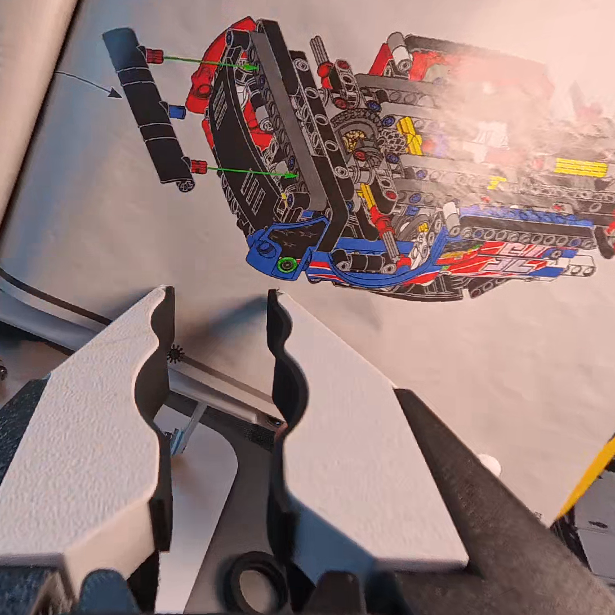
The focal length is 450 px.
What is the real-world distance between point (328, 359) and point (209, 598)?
225 millimetres

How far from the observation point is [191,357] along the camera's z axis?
0.150m

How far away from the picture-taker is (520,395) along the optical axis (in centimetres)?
18.6

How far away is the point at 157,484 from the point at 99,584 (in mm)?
17

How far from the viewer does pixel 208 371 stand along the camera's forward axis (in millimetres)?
152

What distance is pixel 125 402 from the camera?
82 millimetres

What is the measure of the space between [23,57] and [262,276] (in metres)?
0.100

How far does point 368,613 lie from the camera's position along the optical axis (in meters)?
0.066

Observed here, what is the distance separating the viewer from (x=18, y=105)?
0.434 ft

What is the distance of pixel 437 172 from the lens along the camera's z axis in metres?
0.166

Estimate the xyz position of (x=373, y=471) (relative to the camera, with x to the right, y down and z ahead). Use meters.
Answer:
(0.010, 0.028, 0.077)

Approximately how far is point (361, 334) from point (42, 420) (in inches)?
4.46

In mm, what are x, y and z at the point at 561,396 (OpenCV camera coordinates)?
(92, 35, 190)

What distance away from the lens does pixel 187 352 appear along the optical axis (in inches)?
5.89

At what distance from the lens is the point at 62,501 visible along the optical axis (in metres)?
0.062

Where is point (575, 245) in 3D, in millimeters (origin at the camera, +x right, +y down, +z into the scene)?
(91, -20, 183)
